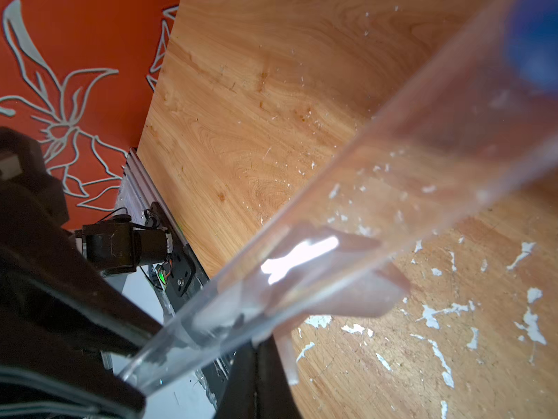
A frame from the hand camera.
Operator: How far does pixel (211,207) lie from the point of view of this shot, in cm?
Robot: 38.2
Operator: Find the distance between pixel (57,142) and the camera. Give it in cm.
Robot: 49.4
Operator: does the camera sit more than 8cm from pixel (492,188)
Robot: yes
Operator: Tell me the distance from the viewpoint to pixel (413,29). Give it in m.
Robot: 0.216
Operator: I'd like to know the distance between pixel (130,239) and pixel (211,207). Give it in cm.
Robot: 14.5
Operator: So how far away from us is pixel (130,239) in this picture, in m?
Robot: 0.371
